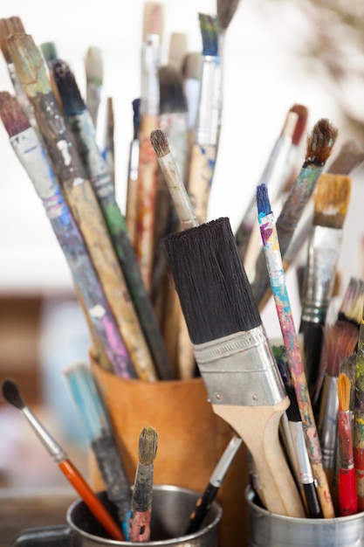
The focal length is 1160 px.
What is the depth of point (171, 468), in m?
0.705
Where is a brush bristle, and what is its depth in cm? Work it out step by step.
Pixel: (211, 281)
Edges: (195, 228), (227, 335)
Span in the image = √((227 - 195)² + (335 - 228)²) = 112 px
Actual span ≈ 5.7 cm
Distance from the camera = focal length × actual span / span in the image = 1160 × 5.7 / 112 = 59.0 cm
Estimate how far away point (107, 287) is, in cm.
70.0
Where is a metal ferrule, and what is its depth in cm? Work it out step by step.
Pixel: (320, 272)
Edges: (312, 321), (327, 227)
Span in the image = √((327 - 312)² + (321 - 227)²) = 95 px
Actual span ≈ 5.6 cm
Distance from the camera = focal length × actual span / span in the image = 1160 × 5.6 / 95 = 68.4 cm
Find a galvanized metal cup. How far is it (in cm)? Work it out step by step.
Pixel: (161, 525)
Edges: (13, 541), (221, 515)
Span in the image = √((221 - 13)² + (541 - 515)²) = 210 px
Actual span ≈ 12.1 cm
Distance from the camera = focal length × actual span / span in the image = 1160 × 12.1 / 210 = 66.8 cm
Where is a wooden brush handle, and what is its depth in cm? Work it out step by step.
Pixel: (266, 453)
Edges: (246, 406), (295, 516)
Span in the image = √((295 - 246)² + (516 - 406)²) = 120 px
Actual span ≈ 6.5 cm
Distance from the camera = focal length × actual span / span in the image = 1160 × 6.5 / 120 = 62.8 cm
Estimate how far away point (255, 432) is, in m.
0.620
